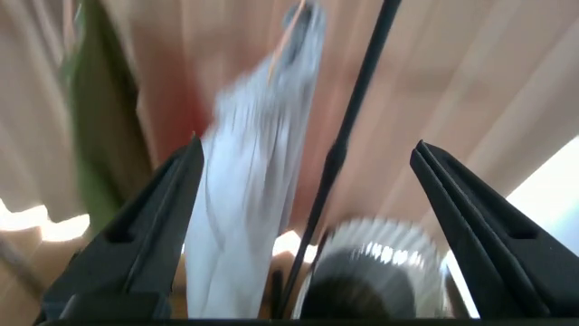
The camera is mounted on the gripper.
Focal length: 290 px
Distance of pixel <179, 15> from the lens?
about 56.6 cm

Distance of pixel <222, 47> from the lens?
about 62.2 cm

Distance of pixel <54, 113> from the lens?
about 66.9 cm

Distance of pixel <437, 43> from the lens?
about 66.6 cm

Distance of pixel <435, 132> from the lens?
about 87.3 cm

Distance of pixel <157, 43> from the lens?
about 60.9 cm

